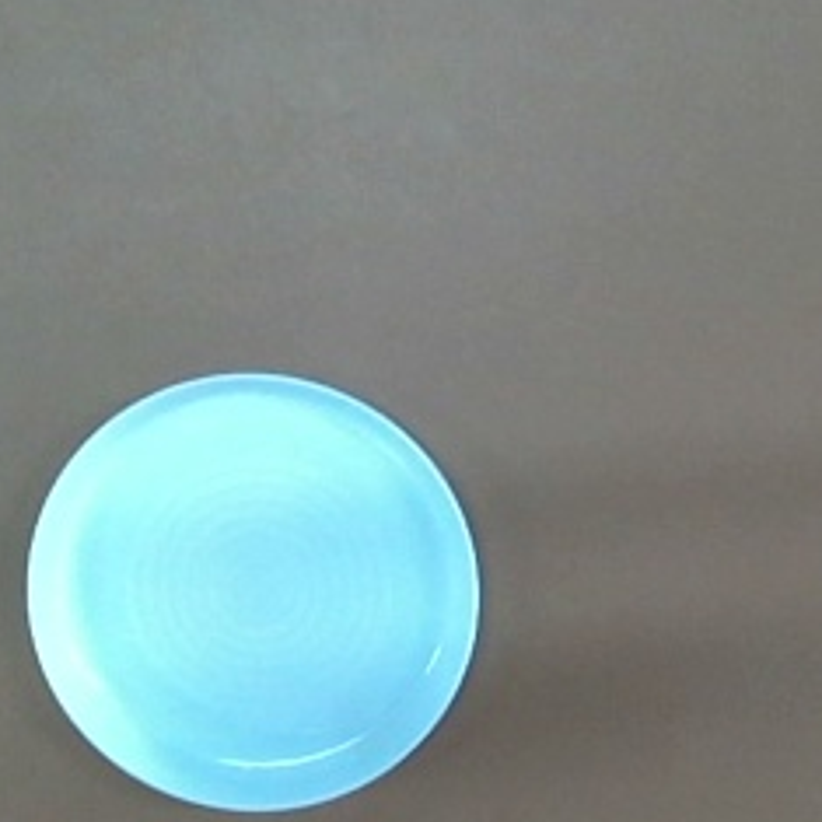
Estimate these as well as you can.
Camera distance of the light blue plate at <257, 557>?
About 57.1 cm.
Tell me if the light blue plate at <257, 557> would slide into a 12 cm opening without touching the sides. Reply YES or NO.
NO
